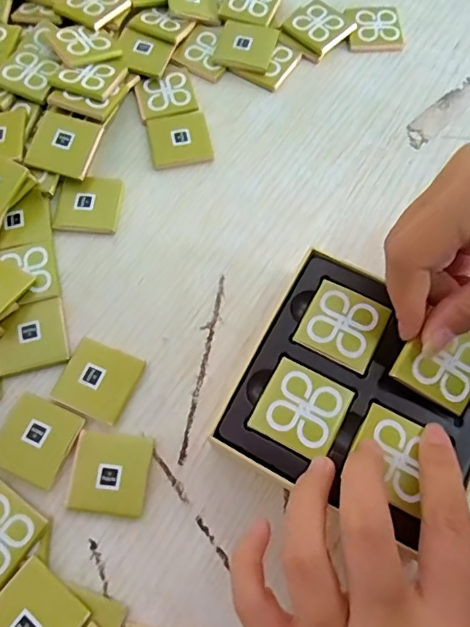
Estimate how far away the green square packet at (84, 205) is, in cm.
29.0
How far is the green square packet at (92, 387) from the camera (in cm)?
25.4
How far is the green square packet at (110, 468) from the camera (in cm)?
23.7
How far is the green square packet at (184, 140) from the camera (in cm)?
30.8
